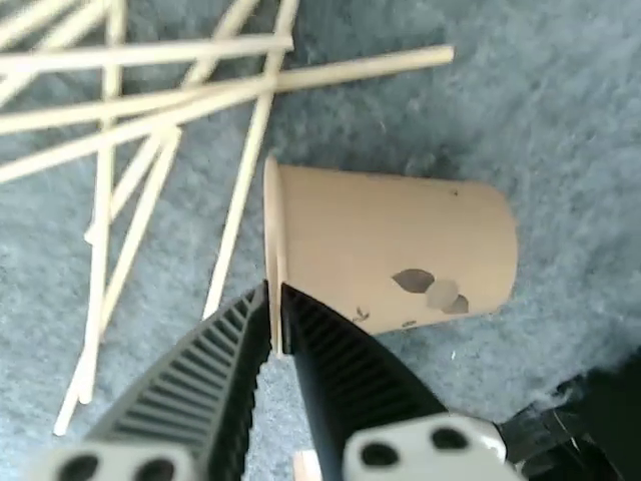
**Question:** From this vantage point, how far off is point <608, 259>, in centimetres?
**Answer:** approximately 22.3 centimetres

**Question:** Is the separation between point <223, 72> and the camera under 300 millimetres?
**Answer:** yes

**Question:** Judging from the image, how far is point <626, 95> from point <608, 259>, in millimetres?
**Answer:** approximately 78 millimetres

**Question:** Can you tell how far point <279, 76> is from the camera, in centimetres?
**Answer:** approximately 17.8 centimetres

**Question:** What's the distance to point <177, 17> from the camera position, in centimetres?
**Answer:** approximately 16.9 centimetres

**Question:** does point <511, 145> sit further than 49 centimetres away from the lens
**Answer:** no

